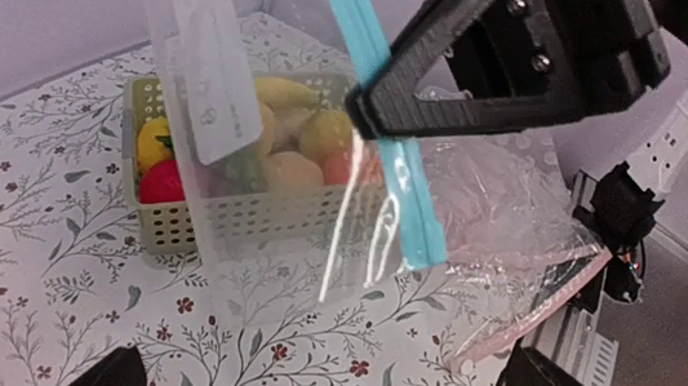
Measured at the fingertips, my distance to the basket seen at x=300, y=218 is 2.6 inches.
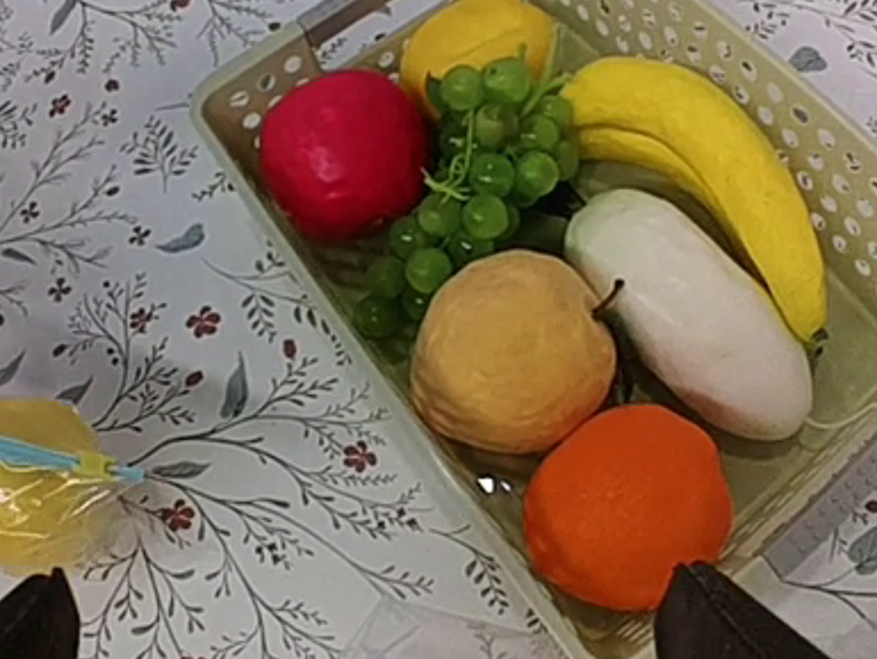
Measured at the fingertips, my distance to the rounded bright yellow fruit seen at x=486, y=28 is 11.7 inches.
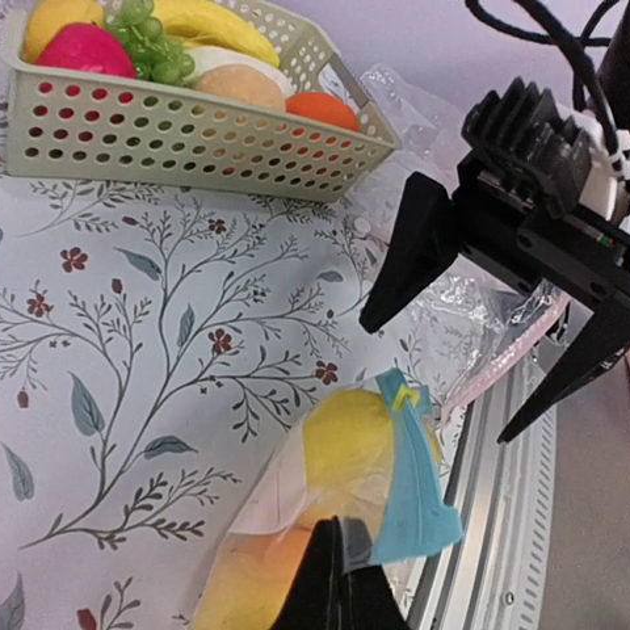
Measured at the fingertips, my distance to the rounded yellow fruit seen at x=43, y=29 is 13.1 inches.
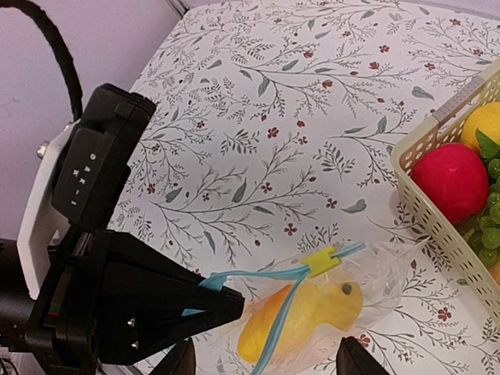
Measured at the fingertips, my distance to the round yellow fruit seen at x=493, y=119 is 11.5 inches.
